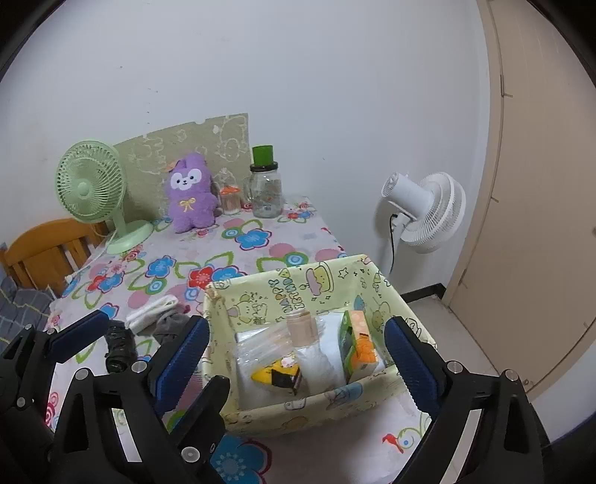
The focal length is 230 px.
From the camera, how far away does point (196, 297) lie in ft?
1.175

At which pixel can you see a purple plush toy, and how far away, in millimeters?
[192, 194], 535 millimeters

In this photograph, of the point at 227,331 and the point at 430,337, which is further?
the point at 227,331

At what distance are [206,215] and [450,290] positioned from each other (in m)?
1.326

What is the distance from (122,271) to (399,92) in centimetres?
97.4

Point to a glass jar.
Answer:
[266,192]

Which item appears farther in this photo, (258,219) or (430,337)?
(258,219)

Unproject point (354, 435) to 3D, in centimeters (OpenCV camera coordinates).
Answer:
(6.0, 18.7, 17.7)

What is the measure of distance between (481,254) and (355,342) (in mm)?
1094

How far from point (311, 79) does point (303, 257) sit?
525 mm

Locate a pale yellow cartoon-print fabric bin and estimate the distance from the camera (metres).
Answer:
(298,283), 0.265 metres

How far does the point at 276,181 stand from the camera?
55.5 cm

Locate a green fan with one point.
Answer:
(91, 186)

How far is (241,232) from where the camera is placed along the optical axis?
1.759ft

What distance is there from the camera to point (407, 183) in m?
0.604

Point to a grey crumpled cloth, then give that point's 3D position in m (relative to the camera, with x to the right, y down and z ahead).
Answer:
(170, 328), at (-0.166, 0.096, 0.258)

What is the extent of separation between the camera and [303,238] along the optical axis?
50.0cm

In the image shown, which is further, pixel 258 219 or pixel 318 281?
pixel 258 219

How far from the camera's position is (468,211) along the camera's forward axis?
3.001ft

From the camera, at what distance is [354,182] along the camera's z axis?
74.4cm

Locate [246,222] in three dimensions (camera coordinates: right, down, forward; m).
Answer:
(-0.129, -0.086, 0.581)

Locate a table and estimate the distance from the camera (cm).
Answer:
(261, 238), 50.7 cm

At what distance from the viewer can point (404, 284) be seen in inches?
44.02
